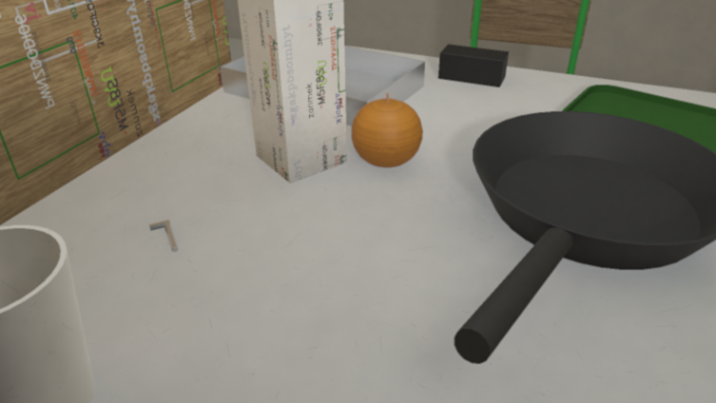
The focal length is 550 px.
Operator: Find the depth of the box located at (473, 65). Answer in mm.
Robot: 782
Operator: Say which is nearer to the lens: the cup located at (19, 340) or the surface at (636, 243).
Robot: cup located at (19, 340)
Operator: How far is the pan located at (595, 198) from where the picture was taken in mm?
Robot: 541
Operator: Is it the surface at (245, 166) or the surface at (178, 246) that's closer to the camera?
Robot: surface at (178, 246)
